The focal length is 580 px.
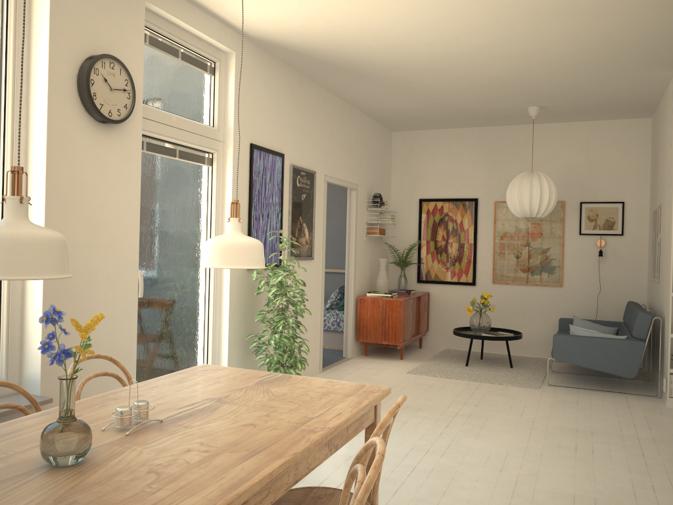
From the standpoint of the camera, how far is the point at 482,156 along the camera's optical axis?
7.55 m

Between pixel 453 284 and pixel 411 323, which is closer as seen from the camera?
pixel 411 323

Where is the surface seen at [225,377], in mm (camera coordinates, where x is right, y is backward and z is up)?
(-452, -2380, -529)

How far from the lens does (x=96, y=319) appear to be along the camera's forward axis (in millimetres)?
1514

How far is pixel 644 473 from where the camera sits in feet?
11.4

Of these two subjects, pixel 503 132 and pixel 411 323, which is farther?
pixel 503 132

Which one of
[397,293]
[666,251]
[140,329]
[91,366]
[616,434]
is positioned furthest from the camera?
[397,293]

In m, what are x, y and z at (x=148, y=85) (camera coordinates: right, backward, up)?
(-1.19, -3.71, 1.03)

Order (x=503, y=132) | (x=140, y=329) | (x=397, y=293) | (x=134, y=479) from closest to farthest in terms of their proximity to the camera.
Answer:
1. (x=134, y=479)
2. (x=140, y=329)
3. (x=397, y=293)
4. (x=503, y=132)

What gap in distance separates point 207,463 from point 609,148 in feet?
22.3

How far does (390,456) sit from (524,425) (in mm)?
1281

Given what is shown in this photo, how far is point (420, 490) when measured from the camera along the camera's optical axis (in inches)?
124

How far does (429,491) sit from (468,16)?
3.04 meters

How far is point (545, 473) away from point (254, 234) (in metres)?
2.69

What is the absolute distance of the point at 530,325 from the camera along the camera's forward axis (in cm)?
730

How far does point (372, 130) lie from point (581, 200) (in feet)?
8.82

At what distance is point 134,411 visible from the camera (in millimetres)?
1742

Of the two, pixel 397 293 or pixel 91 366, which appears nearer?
pixel 91 366

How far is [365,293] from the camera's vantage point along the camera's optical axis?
7.19 meters

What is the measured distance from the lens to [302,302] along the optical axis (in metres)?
4.60

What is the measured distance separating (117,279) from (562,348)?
411cm

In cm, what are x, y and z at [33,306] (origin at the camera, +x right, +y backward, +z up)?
(-151, -290, -29)

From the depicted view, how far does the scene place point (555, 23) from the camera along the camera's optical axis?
13.3 ft
